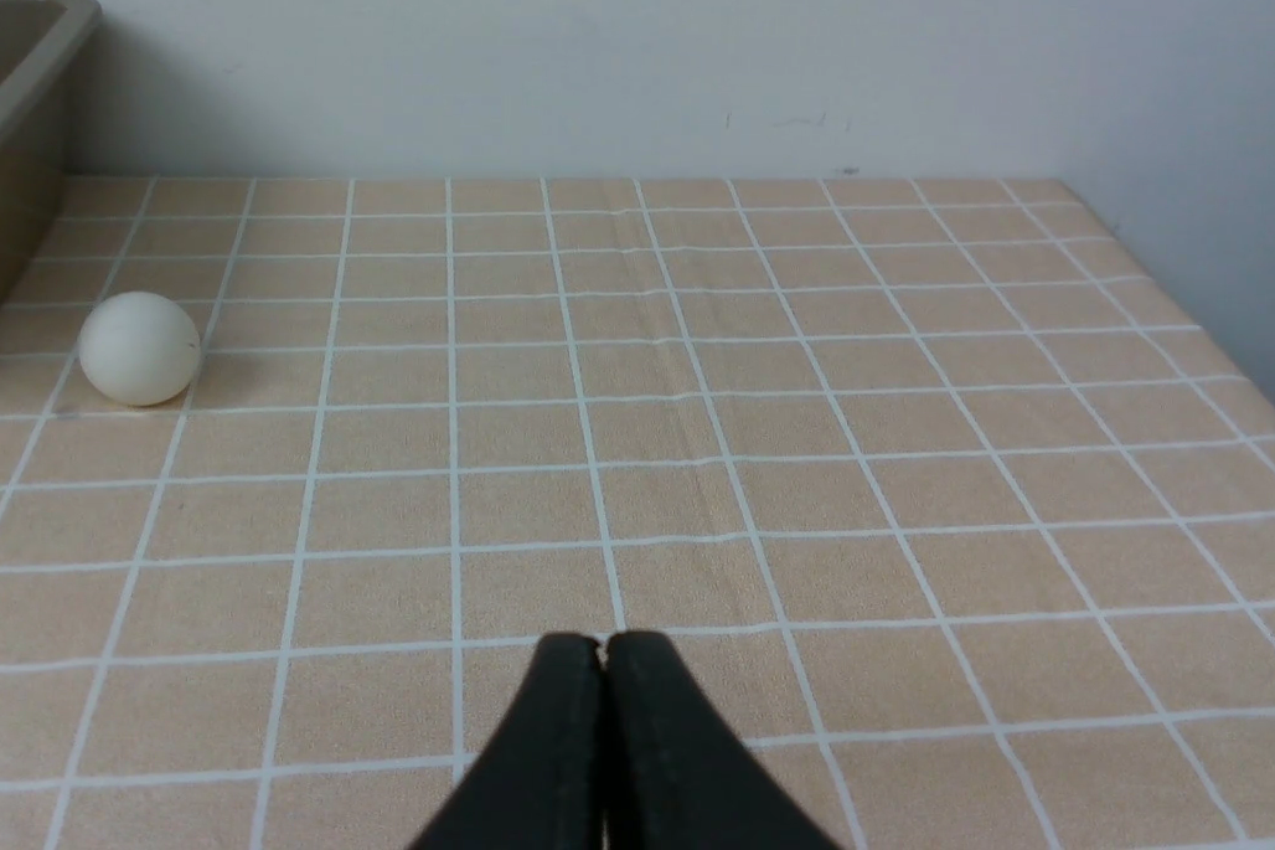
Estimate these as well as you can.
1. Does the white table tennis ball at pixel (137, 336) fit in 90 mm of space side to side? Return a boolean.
true
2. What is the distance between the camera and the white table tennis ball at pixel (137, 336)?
around 392 mm
